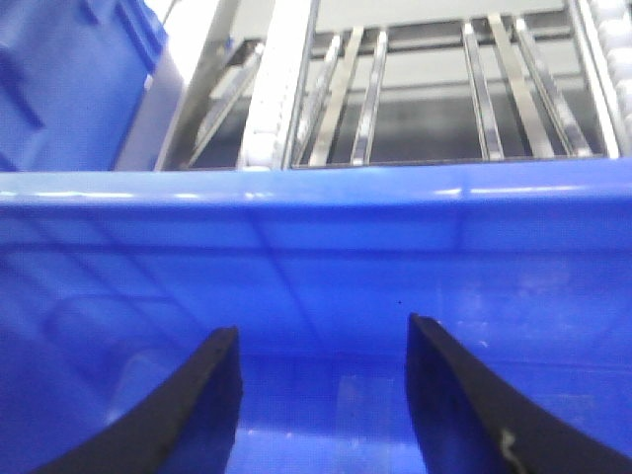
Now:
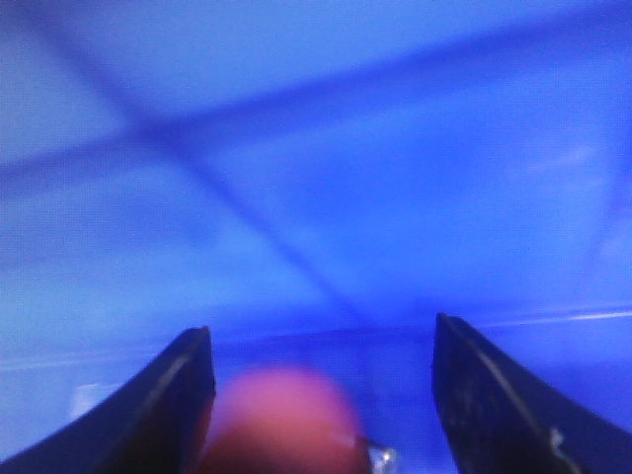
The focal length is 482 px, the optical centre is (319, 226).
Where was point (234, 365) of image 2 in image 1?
hidden
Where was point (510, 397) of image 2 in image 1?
on the gripper
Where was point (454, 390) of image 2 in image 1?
on the gripper
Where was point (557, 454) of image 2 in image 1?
on the gripper
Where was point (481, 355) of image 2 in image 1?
on the gripper
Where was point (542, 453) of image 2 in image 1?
on the gripper
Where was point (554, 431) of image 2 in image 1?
on the gripper
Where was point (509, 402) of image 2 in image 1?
on the gripper
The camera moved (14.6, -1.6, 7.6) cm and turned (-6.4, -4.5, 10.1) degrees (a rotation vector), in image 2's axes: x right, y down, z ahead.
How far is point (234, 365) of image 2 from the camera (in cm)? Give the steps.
In image 1: hidden, so can't triangulate
Estimated depth ~ 16.8 cm
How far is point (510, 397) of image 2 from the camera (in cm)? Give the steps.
In image 1: it moves with the camera, so can't triangulate
Estimated depth ~ 8.0 cm
